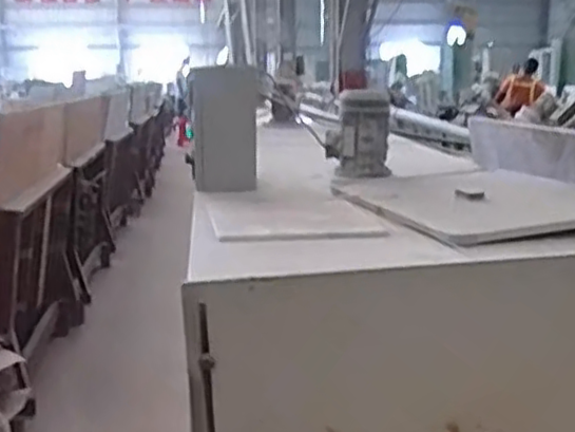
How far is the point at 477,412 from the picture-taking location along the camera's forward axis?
3.155ft

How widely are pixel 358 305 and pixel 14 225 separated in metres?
1.661

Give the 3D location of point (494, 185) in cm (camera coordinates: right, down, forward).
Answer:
(44.2, -6.5, 152.1)

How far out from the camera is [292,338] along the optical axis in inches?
36.77

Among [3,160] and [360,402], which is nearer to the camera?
[360,402]

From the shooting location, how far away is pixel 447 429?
94.8cm

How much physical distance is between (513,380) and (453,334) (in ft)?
0.345

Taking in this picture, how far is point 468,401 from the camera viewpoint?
37.81 inches

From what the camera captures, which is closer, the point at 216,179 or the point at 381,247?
the point at 381,247

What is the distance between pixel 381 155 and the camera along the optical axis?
176.1cm

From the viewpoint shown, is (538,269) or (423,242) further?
(423,242)

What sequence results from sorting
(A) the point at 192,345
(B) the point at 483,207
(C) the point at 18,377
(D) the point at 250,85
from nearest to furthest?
(A) the point at 192,345 < (B) the point at 483,207 < (D) the point at 250,85 < (C) the point at 18,377

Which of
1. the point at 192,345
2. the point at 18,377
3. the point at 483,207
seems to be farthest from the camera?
the point at 18,377

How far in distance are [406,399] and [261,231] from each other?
17.09 inches

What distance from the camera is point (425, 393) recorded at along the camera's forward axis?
0.964 m

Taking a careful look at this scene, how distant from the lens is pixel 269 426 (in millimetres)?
942

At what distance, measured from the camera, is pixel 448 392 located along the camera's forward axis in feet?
3.152

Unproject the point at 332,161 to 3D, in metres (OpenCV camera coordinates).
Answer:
(0.119, -0.144, 1.860)

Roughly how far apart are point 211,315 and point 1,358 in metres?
1.424

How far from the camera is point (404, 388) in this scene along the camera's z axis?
0.964 meters

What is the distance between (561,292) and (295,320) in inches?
13.99

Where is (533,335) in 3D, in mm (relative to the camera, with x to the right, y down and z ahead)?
(331, 161, 956)

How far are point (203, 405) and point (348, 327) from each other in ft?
0.711
